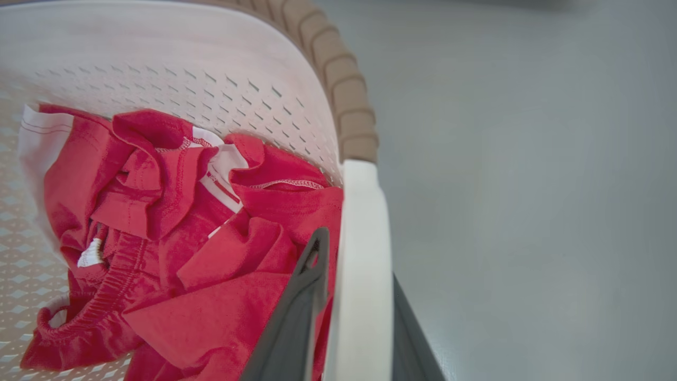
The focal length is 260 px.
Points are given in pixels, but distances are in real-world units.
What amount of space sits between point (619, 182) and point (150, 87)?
11.12 inches

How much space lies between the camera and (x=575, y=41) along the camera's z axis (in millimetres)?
155

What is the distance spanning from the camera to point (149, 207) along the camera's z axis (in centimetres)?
16.7

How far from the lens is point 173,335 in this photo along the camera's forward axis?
13.2cm

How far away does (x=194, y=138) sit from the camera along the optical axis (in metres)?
0.17

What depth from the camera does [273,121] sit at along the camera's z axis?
14.8 cm

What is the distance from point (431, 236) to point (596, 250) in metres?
0.09

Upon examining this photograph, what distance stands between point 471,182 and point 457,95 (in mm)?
59

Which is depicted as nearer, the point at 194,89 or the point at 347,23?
the point at 194,89

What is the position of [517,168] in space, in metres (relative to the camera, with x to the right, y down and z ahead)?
(0.110, -0.025, 0.157)

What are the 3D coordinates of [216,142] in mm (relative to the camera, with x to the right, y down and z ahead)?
(-79, -44, 170)

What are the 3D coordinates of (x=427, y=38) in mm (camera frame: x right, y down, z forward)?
(64, -120, 181)

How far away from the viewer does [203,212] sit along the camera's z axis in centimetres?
17.0

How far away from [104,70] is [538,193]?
0.26 meters

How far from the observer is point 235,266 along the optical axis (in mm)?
144

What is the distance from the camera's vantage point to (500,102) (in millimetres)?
163

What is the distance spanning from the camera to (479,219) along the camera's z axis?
162mm

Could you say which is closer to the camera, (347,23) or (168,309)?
(168,309)

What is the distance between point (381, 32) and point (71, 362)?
31.0 cm

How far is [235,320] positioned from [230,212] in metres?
0.07
